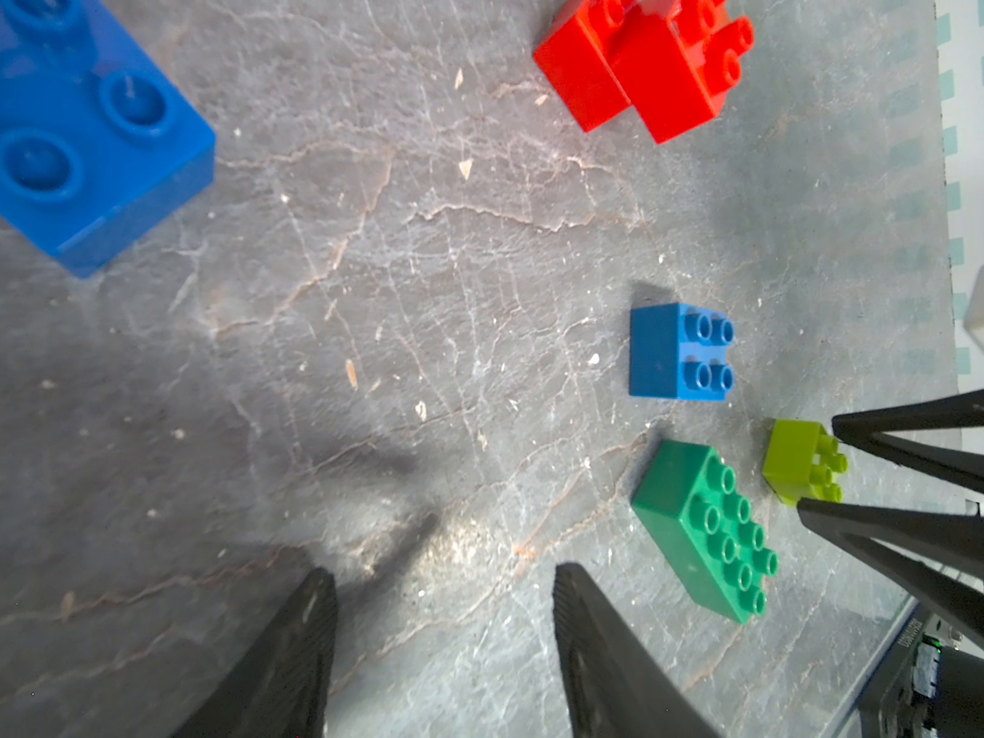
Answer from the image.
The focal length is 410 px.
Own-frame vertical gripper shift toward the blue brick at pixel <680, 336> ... up
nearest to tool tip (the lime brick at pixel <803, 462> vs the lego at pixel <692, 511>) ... lego
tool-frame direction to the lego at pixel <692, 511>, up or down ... down
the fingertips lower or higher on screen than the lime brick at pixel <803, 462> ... lower
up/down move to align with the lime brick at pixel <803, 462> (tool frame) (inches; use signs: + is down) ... 2
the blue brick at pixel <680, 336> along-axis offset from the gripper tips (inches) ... 3
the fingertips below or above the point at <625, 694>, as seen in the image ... above
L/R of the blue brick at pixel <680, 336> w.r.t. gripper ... right
